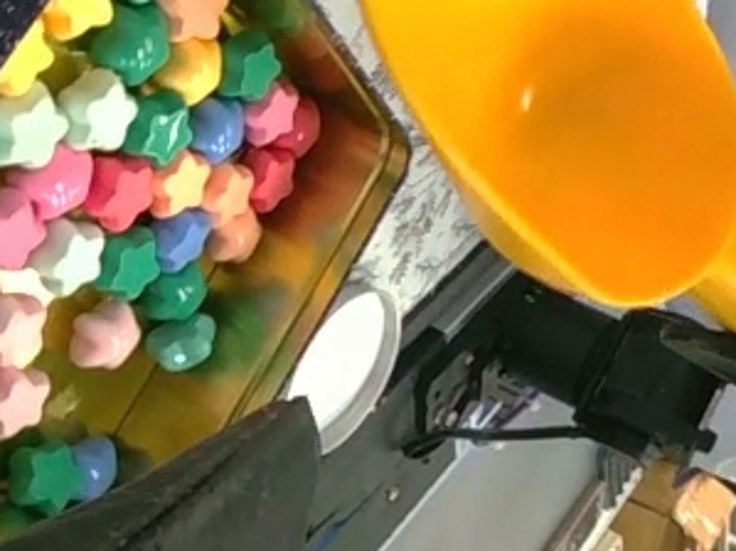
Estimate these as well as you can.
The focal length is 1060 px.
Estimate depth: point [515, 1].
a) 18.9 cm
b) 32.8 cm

a

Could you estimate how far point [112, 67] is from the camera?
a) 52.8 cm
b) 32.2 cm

b

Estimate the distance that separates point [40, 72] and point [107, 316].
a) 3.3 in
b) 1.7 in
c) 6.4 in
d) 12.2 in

a

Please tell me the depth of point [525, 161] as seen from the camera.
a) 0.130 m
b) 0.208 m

b

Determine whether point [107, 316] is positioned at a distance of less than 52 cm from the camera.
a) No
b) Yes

b

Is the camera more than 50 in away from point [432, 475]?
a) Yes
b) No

b

